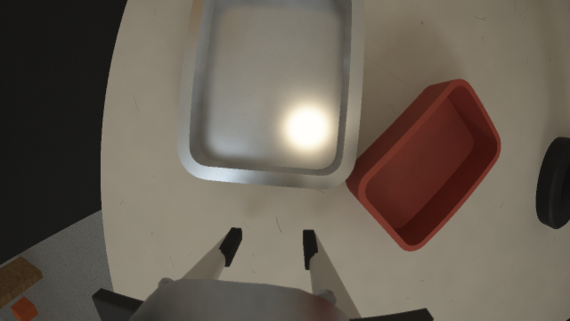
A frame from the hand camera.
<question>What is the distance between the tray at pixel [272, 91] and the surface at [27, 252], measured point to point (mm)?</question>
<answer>2564 millimetres</answer>
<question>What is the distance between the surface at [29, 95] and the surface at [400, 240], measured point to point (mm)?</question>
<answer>517 millimetres</answer>
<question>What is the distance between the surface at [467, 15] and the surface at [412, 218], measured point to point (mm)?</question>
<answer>150 millimetres</answer>
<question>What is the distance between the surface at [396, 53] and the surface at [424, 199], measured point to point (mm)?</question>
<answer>92 millimetres</answer>
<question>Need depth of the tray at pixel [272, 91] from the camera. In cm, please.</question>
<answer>13.1 centimetres</answer>
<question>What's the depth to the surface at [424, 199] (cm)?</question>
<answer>13.9 centimetres</answer>
